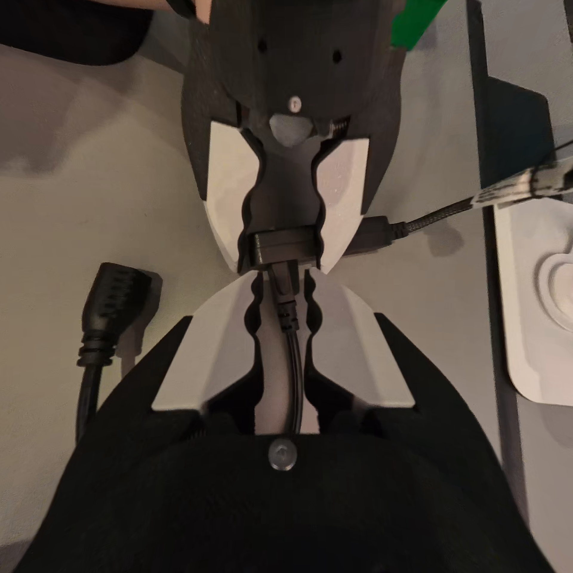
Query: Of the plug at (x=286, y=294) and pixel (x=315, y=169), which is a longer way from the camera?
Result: the plug at (x=286, y=294)
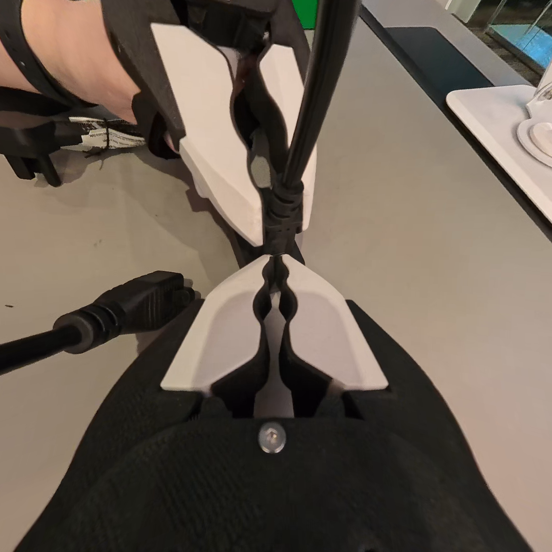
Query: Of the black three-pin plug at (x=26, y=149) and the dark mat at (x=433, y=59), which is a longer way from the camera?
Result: the dark mat
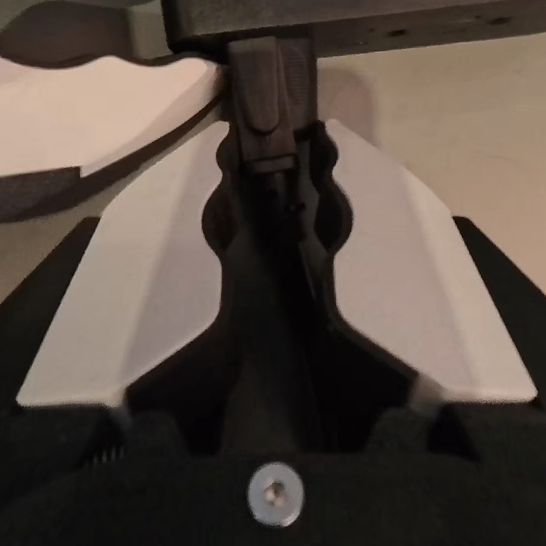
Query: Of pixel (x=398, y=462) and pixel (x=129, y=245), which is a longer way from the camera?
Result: pixel (x=129, y=245)
